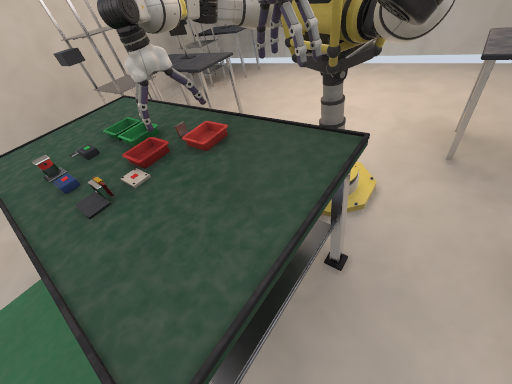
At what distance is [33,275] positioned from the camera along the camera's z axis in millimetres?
1684

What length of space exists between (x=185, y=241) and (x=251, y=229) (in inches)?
6.88

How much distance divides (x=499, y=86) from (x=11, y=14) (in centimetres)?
522.4

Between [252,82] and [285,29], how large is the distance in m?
2.724

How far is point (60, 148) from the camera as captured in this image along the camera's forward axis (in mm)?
1236

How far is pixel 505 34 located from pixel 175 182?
6.634ft

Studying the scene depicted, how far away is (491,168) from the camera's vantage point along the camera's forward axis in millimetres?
1574

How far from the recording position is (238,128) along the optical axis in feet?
3.305

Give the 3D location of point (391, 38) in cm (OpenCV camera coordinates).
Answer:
(35.1, -39.7, 61.2)

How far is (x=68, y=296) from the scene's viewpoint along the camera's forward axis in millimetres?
560

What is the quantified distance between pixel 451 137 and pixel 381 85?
121.6 centimetres

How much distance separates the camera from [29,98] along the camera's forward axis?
9.834 feet

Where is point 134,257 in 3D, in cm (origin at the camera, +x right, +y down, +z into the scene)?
(-31.2, 16.8, 60.6)

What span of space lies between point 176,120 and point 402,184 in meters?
1.505

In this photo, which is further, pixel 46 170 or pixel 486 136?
pixel 486 136

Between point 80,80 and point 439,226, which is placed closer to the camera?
point 439,226

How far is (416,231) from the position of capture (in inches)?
53.26

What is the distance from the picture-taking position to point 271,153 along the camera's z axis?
0.824 metres

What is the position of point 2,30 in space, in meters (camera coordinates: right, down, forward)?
(-2.859, -1.822, 2.667)

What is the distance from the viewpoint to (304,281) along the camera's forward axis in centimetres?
127.0

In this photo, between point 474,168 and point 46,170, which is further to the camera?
point 474,168

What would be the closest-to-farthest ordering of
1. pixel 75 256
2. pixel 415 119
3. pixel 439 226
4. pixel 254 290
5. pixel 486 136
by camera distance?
pixel 254 290 < pixel 75 256 < pixel 439 226 < pixel 486 136 < pixel 415 119

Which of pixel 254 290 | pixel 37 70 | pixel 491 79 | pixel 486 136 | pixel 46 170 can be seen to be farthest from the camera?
pixel 37 70
